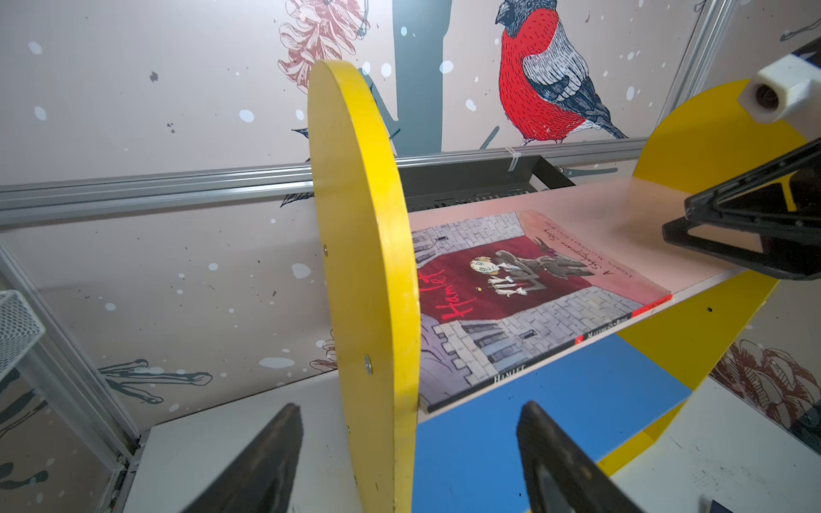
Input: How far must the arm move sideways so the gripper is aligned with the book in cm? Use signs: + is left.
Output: -7.8
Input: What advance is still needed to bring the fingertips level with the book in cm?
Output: 10.2
